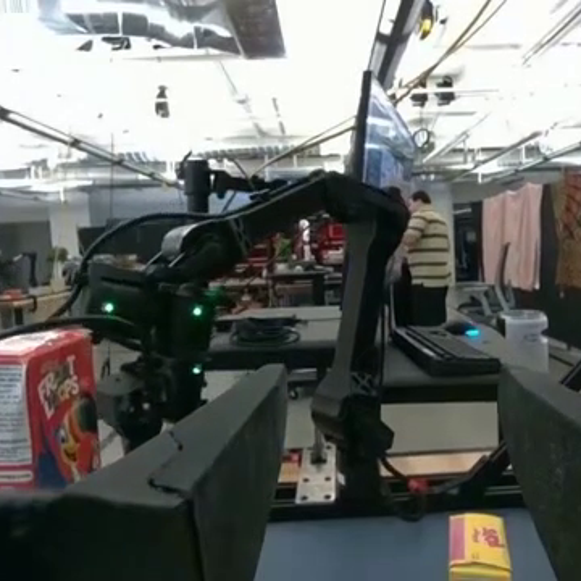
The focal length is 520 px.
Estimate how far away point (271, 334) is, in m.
1.126
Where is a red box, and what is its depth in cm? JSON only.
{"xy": [28, 386], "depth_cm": 28.1}
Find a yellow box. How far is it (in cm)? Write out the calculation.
Pixel: (480, 557)
Endpoints: (449, 547), (507, 547)
Size in the image = 507 - 449 = 58 px
Real size: about 4.0 cm
Depth = focal length * real size / size in the image = 520 * 4.0 / 58 = 35.9 cm
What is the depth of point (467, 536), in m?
0.377
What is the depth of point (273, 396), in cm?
9.1
